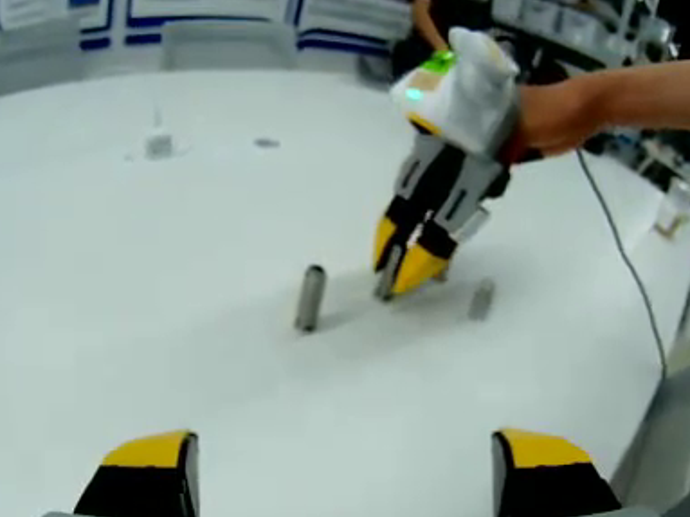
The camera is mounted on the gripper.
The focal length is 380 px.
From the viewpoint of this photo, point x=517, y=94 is 9.1 in away.
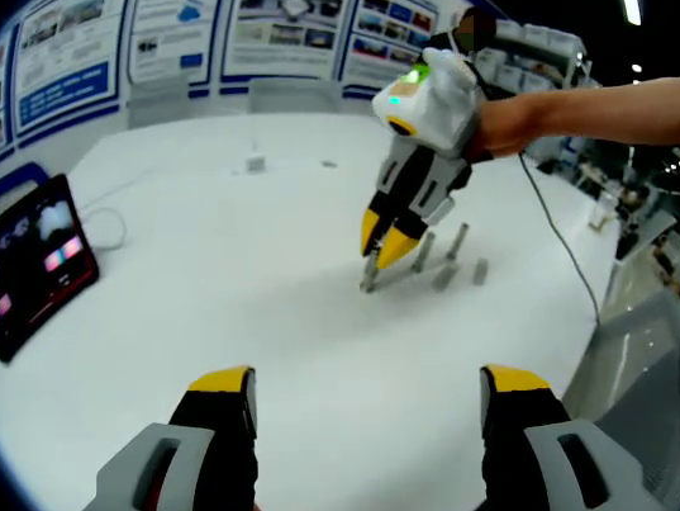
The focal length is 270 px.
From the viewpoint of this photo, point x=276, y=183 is 18.4 in away.
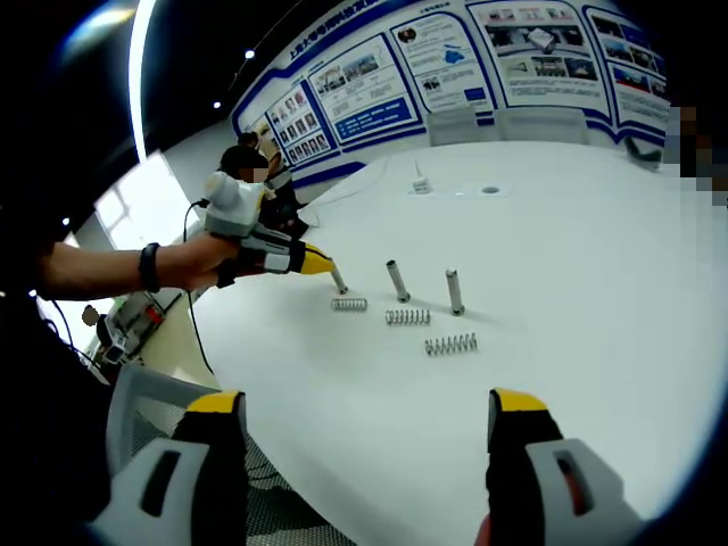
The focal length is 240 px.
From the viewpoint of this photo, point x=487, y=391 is 6.8 in away.
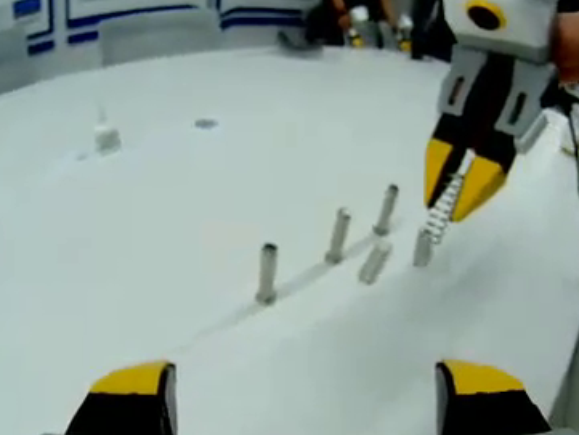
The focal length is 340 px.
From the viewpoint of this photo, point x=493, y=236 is 14.8 in away.
